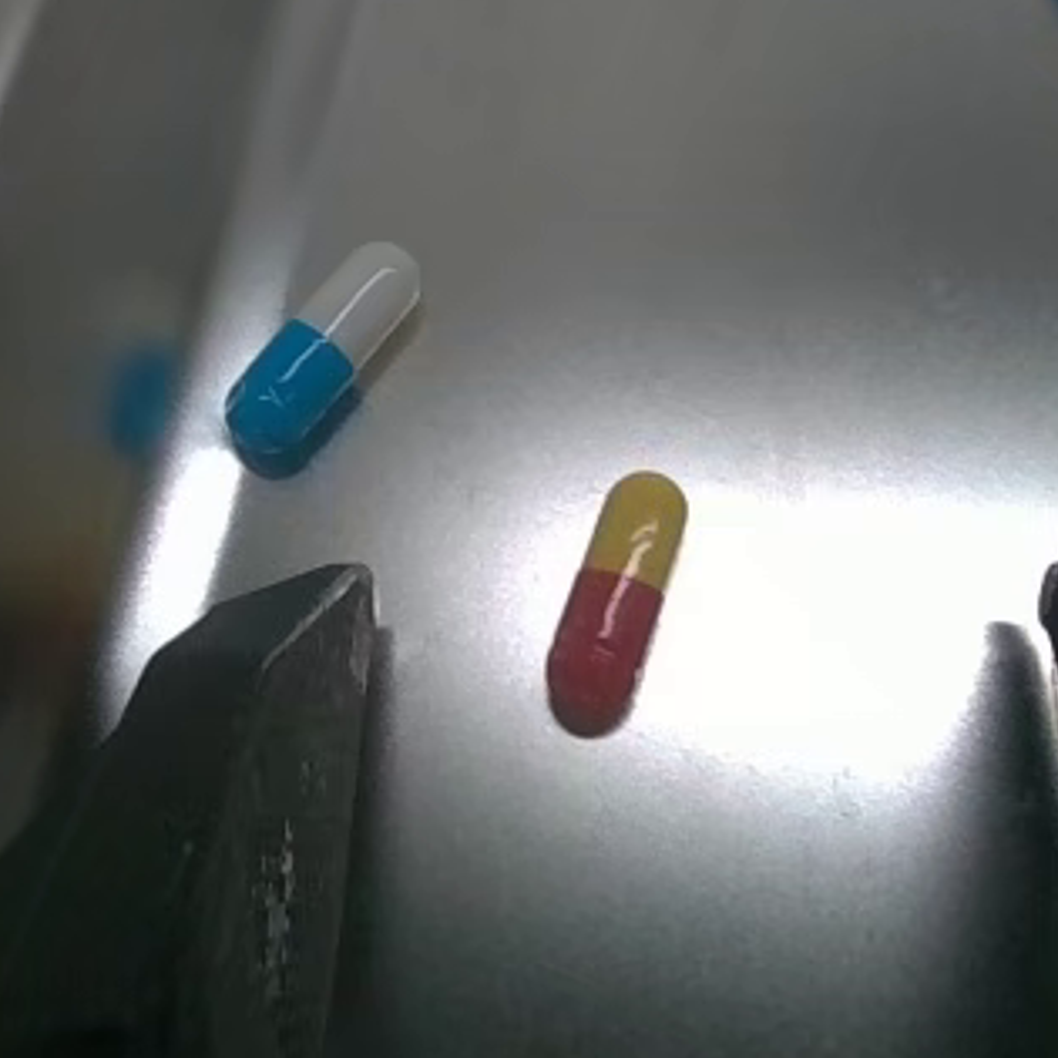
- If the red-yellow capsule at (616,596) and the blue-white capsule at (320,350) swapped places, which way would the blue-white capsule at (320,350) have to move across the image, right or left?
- right
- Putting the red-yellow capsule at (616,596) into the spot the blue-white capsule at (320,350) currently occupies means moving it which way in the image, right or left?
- left
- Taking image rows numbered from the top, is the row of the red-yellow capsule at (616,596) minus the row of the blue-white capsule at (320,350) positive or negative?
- positive
